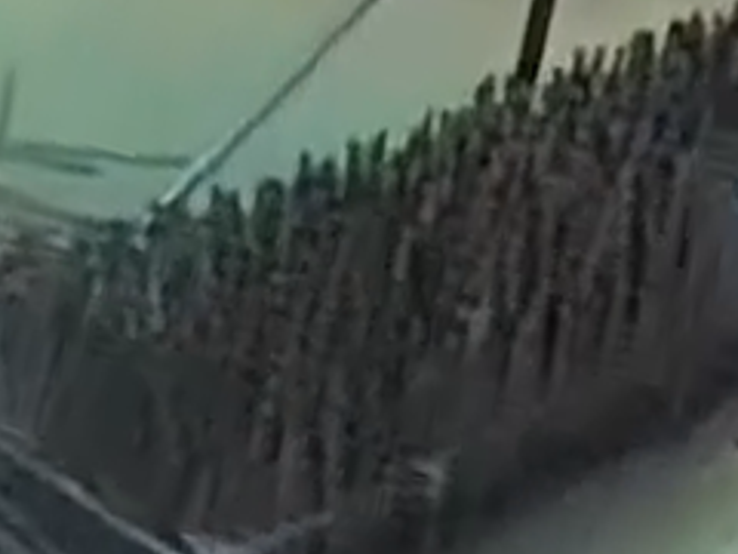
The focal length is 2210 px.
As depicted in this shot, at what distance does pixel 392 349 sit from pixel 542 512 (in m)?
0.097

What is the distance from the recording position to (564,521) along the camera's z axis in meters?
0.783

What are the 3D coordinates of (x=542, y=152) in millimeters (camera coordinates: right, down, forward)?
(64, -46, 826)

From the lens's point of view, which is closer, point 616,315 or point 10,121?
point 616,315

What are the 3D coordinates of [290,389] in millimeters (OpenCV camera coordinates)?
(-24, 35, 682)

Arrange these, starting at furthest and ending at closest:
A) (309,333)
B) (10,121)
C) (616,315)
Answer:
(10,121)
(616,315)
(309,333)

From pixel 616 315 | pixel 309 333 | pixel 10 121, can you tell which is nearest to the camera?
pixel 309 333

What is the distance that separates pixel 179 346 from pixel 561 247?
159 mm

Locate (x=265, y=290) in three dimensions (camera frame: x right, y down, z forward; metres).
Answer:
(-0.033, 0.004, 0.715)

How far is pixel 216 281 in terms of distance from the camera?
28.34 inches

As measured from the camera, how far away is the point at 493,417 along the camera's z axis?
72.8 cm

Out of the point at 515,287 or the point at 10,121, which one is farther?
the point at 10,121

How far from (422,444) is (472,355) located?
0.040 meters

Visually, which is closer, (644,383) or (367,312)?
(367,312)

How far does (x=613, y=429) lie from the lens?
80.2 centimetres

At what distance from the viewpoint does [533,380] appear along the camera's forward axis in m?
0.747

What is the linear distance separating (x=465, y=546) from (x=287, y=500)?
0.290ft

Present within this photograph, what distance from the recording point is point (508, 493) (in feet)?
2.459

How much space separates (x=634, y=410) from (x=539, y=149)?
10.3cm

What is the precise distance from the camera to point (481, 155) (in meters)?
0.815

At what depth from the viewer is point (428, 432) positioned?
0.706m

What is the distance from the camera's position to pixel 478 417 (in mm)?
722

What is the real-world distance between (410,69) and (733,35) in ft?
0.961
